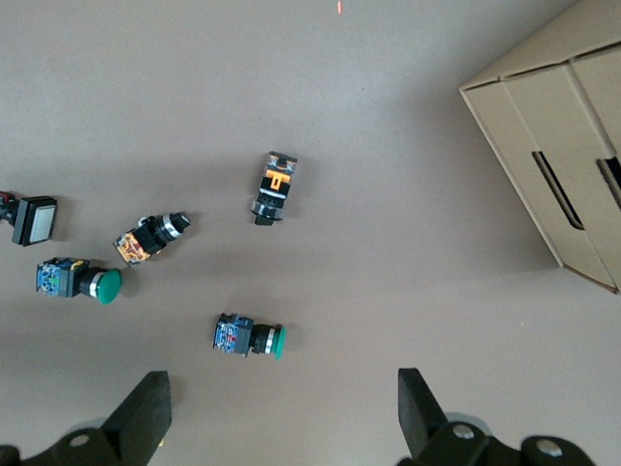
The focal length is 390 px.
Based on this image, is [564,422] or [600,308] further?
[564,422]

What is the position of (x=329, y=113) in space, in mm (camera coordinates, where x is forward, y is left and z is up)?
(406, -19, 124)

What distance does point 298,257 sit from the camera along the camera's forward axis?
1.456 ft

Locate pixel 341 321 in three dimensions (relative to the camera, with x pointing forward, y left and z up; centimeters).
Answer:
(46.5, -3.7, -10.6)

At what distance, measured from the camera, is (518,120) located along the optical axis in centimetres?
33.5

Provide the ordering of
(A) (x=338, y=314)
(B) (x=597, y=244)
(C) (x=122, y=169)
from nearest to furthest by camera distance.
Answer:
1. (B) (x=597, y=244)
2. (C) (x=122, y=169)
3. (A) (x=338, y=314)

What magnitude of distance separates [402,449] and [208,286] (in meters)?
0.34

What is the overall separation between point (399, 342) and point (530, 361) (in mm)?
170

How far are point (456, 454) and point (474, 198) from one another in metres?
0.38

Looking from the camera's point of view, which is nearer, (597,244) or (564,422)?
(597,244)

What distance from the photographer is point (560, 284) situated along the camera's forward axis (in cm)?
46.0

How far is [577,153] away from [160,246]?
0.39 m

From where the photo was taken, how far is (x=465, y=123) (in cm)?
41.2

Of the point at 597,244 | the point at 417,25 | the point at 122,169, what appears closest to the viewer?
the point at 597,244

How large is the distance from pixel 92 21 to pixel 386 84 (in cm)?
29.8

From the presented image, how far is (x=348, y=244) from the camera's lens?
1.449 feet

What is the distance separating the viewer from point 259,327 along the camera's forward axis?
1.483 feet

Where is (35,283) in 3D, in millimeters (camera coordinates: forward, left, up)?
(443, 316, -59)

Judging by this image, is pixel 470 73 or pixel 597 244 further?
pixel 470 73

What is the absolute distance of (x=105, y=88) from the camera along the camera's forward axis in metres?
0.39

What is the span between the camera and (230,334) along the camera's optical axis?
43.5 centimetres

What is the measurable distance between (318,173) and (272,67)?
11.6 centimetres

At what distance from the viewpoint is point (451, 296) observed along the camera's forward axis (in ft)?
1.51
